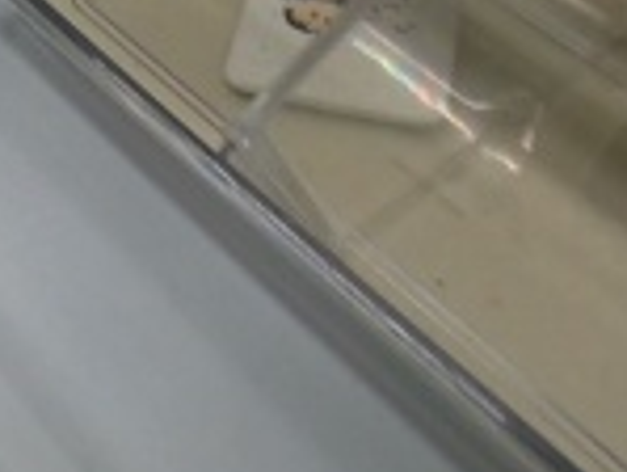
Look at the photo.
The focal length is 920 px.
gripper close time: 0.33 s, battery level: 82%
What's the camera's distance to the spot at pixel (494, 284) (metres)?
0.230 m
How far away does the spot at pixel (237, 381) sit from the point where this was shot (metres)?
0.208 m
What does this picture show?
It shows a blurry close-up of a clear plastic edge over a beige surface, with a white rounded-corner item near the top and a smooth grey area at the lower left.
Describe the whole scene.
A dark diagonal edge divides the view, with a plain bluish-grey area at the lower left and a beige surface behind clear plastic at the upper right. A white item with rounded corners and a dark and peach-coloured printed design lies near the top, partly cut off by the frame. Bright reflections show on the clear plastic, and the whole picture is blurry.
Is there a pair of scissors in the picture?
No, there isn't.
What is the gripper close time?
0.33 s
Does the card located at (317, 31) fall at a range of less than 0.6 m from the camera?
yes
